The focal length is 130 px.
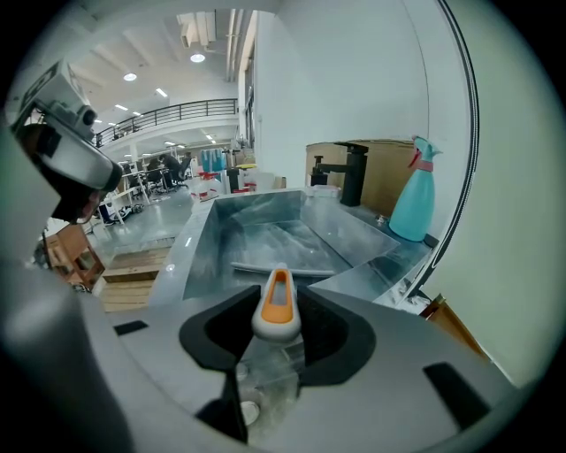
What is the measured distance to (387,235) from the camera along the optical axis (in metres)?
0.220

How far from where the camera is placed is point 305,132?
683mm

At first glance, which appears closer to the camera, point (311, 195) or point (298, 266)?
point (298, 266)

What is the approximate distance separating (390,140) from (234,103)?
20.771 ft

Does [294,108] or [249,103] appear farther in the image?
[249,103]

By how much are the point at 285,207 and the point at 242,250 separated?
250mm

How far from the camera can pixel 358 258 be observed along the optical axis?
296mm

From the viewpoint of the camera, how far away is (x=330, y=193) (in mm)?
434

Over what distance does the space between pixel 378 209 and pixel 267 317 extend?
41.3 centimetres

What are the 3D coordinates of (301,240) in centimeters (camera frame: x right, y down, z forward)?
(5.8, 5.5, 44.1)

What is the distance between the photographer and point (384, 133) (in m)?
0.296

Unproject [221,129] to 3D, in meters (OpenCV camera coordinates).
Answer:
(-2.573, -3.908, 4.559)

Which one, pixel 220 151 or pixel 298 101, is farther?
pixel 220 151

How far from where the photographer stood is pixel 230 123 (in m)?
4.391

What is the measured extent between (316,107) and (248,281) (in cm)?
80.5

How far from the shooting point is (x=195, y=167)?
4656mm

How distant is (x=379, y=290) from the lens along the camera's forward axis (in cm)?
12.1

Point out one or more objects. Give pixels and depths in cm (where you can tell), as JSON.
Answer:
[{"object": "black faucet", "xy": [354, 172], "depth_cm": 32.4}, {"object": "handle", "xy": [278, 301]}]
